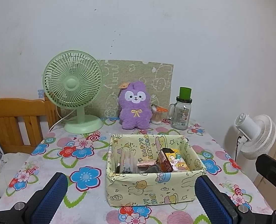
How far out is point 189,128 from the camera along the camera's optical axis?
27.26 inches

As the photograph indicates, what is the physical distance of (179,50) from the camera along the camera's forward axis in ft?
2.30

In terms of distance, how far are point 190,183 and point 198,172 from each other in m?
0.03

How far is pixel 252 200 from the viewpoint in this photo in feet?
0.90

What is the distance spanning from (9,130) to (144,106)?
31.67 inches

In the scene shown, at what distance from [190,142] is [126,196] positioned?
0.39m

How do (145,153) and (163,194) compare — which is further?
(145,153)

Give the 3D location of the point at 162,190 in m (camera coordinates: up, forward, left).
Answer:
(-0.148, 0.263, -0.049)

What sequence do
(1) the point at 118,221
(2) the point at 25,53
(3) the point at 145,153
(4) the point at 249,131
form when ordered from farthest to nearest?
(4) the point at 249,131 → (2) the point at 25,53 → (3) the point at 145,153 → (1) the point at 118,221

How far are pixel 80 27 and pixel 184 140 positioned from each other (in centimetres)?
65.4

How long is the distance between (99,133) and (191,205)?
0.43 m

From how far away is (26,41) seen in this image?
576 mm

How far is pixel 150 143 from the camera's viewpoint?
1.293 ft

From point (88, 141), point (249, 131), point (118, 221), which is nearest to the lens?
point (118, 221)

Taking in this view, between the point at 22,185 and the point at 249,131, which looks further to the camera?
the point at 249,131

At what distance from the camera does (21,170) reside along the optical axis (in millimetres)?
327

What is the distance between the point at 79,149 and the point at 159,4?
73.6cm

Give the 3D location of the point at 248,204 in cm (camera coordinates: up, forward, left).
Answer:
(-22.5, 26.3, -29.4)

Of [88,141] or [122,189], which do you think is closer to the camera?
[122,189]

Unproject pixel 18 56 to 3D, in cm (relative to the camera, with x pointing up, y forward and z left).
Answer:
(32.4, 58.8, 62.2)

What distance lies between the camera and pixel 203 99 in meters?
0.80

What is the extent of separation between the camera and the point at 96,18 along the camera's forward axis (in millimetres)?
605

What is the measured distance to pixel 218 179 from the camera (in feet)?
1.19
